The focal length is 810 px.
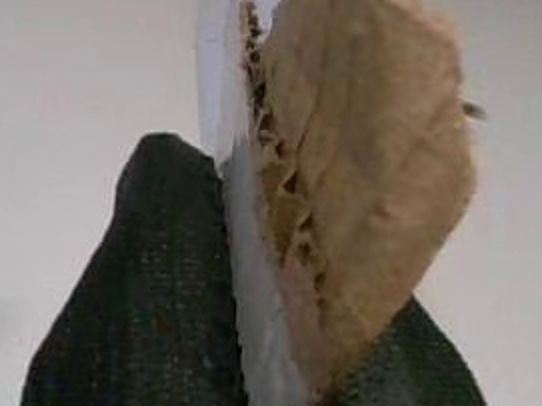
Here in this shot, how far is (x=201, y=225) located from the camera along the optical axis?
0.237ft

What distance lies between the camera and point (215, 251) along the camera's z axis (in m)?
0.07

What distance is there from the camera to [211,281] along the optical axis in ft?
0.22

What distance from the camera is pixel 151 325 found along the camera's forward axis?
0.06 m

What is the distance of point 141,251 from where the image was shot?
0.220ft

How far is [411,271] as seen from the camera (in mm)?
58
